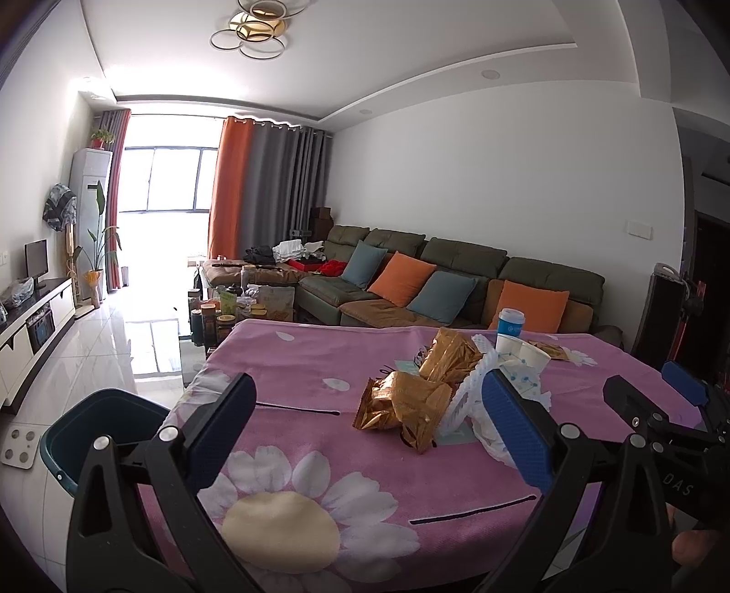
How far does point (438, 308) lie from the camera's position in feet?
5.780

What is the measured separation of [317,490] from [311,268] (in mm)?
2676

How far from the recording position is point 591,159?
126.5 centimetres

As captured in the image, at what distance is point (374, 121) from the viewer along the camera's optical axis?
3052mm

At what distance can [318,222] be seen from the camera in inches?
145.70

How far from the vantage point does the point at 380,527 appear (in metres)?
0.149

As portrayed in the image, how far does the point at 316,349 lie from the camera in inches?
17.00

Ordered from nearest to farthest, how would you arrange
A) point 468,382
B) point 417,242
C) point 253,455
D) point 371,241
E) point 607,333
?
point 253,455, point 468,382, point 607,333, point 417,242, point 371,241

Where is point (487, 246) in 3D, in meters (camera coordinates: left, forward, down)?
(-0.915, 2.001, -0.371)

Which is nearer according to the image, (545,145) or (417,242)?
(545,145)

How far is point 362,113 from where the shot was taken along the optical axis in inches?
116.84

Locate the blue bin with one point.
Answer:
(105, 429)

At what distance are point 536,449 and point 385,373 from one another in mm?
334

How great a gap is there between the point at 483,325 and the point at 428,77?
212.7 cm

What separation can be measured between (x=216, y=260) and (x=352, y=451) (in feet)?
10.225

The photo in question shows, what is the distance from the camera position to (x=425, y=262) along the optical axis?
2186 millimetres

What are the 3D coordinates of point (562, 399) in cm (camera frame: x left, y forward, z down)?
(-29.5, 32.9, 16.0)
